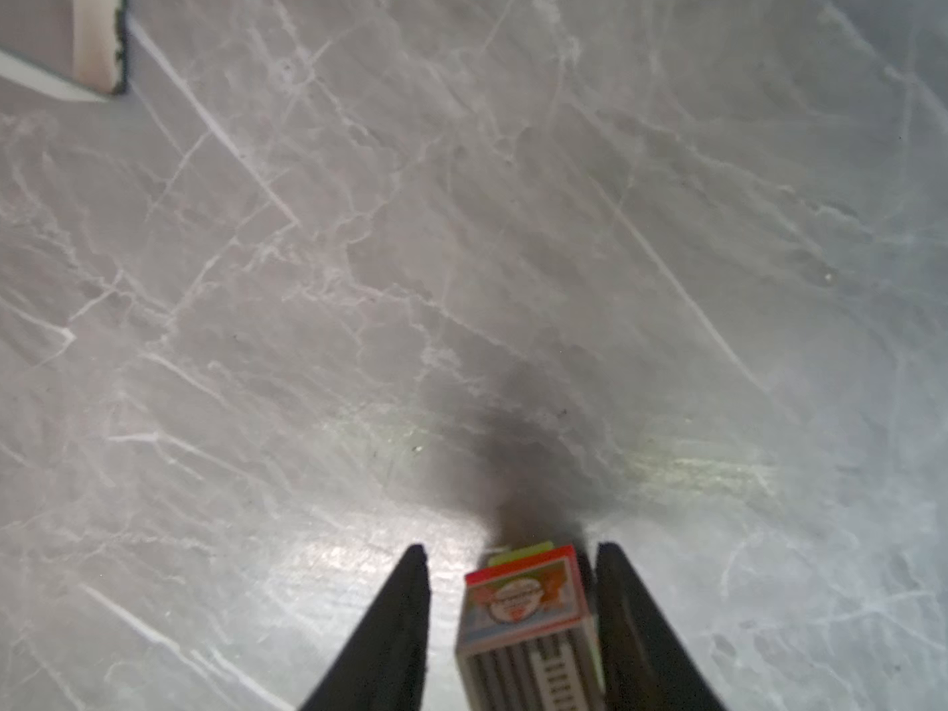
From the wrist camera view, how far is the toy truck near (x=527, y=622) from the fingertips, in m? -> around 0.011 m
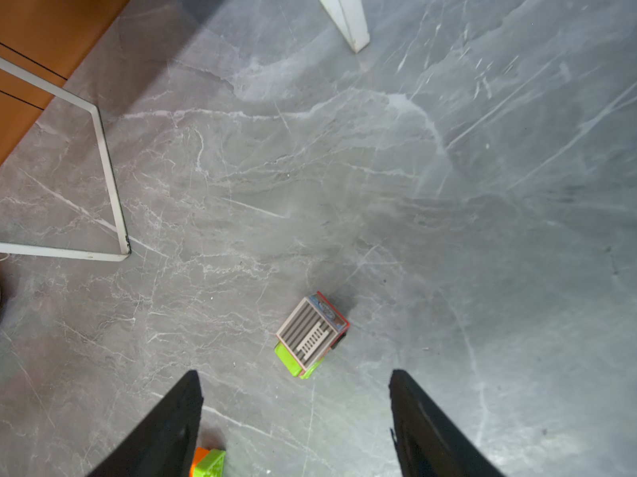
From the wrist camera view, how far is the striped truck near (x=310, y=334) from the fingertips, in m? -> around 0.056 m
